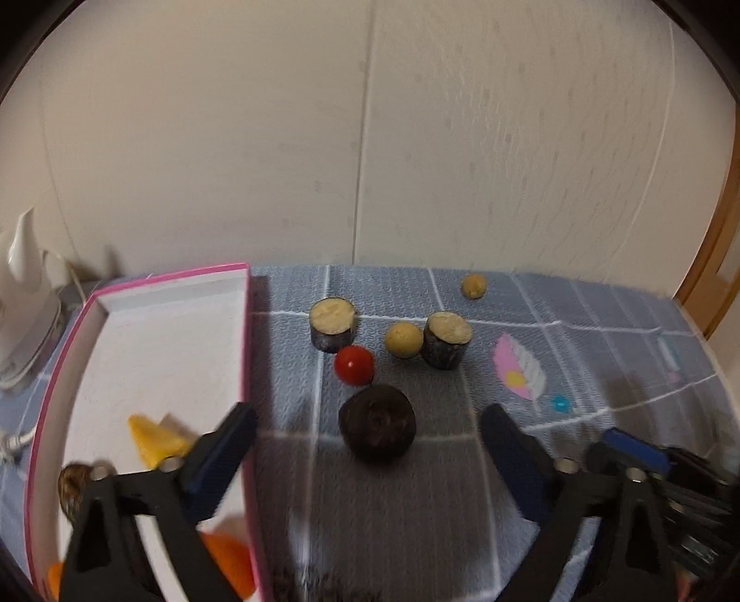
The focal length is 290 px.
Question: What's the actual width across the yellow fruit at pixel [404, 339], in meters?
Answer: 0.027 meters

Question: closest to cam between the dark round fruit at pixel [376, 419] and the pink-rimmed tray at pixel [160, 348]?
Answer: The dark round fruit

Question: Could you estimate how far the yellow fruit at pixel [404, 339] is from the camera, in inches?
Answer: 7.7 inches

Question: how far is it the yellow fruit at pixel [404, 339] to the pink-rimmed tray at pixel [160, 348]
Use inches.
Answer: 7.8 inches

